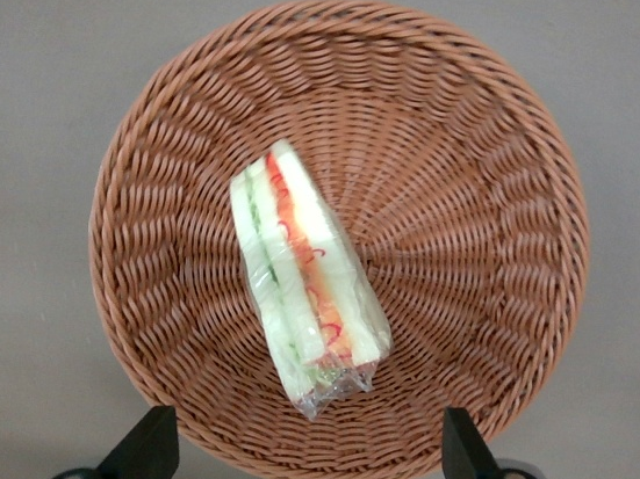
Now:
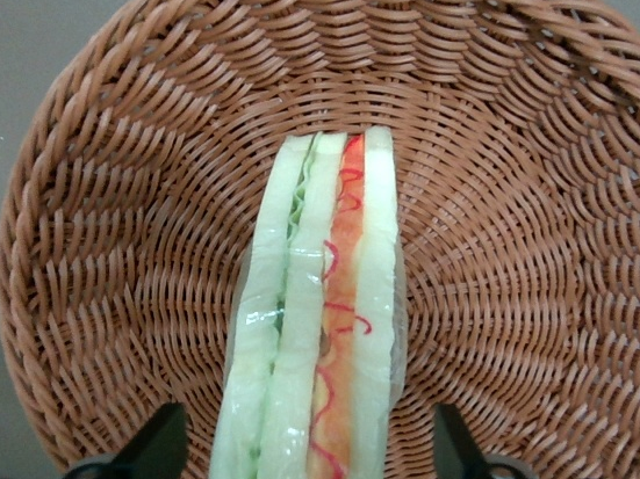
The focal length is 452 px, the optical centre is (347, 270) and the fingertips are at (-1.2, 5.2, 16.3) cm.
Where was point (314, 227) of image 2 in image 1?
[268, 219]
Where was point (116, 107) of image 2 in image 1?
[127, 220]
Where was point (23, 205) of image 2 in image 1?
[109, 304]
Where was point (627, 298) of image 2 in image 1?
[521, 203]
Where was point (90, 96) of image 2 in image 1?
[111, 222]
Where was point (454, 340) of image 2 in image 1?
[412, 267]
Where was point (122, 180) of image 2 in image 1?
[153, 262]
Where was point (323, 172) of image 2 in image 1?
[260, 186]
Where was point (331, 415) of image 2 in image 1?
[322, 304]
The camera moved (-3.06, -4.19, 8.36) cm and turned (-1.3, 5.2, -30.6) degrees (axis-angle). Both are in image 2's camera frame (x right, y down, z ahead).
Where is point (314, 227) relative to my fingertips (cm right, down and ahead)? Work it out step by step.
In image 1: (268, 219)
Lens distortion: small
Without the rotation = (268, 219) rotated by (1.3, -5.2, 30.6) degrees = (267, 163)
Shift in y = 163 − 227 = -64 px
Pixels from centre = 163 − 270 = -107 px
Depth = (focal length × move down − pixels from centre × move ahead) ÷ shift = (452 × (-4.19) − (-107) × 8.36) ÷ (-64) = (-1893.88 − (-894.52)) ÷ (-64) = -999.36 ÷ (-64) = 15.6 cm
Right of the camera = (x − centre x) × depth ÷ focal length = (314 − 347) × 15.6 ÷ 452 = -1.1 cm
Down from the camera = (y − centre y) × depth ÷ focal length = (227 − 270) × 15.6 ÷ 452 = -1.5 cm
Offset = (right, down, depth) − fingertips = (-1.1, -1.5, 15.6) − (-1.2, 5.2, 16.3) = (0.1, -6.7, -0.7) cm
Between the fingers? no
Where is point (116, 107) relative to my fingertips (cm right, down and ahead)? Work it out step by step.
In image 1: (127, 220)
Lens distortion: small
Without the rotation = (127, 220) rotated by (1.3, -5.2, 30.6) degrees = (137, 86)
Shift in x = 137 − 116 = 21 px
Pixels from centre = 137 − 347 = -210 px
Depth = (focal length × move right − pixels from centre × move ahead) ÷ shift = (452 × (-3.06) − (-210) × 8.36) ÷ 21 = (-1383.12 − (-1755.6)) ÷ 21 = 372.48 ÷ 21 = 17.7 cm
Right of the camera = (x − centre x) × depth ÷ focal length = (116 − 347) × 17.7 ÷ 452 = -9.0 cm
Down from the camera = (y − centre y) × depth ÷ focal length = (107 − 270) × 17.7 ÷ 452 = -6.4 cm
Offset = (right, down, depth) − fingertips = (-9.0, -6.4, 17.7) − (-1.2, 5.2, 16.3) = (-7.8, -11.6, 1.4) cm
Between the fingers? no
